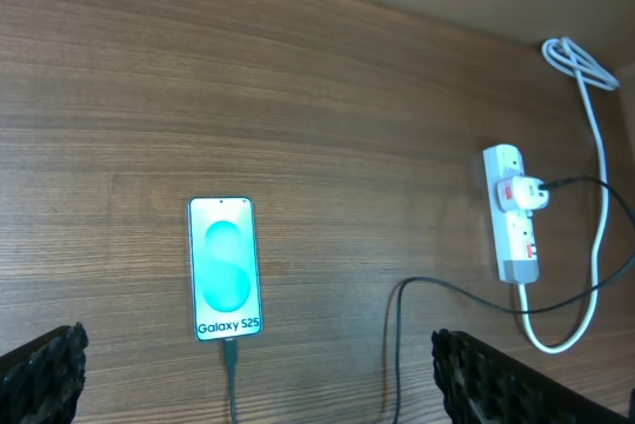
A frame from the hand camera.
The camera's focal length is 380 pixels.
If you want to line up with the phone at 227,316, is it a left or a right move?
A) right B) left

B

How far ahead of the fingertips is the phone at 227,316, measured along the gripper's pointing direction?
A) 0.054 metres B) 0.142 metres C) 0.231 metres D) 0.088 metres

C

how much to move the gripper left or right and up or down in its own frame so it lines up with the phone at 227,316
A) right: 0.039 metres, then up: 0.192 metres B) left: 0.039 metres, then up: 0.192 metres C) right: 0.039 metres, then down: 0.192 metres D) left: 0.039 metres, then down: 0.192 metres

D

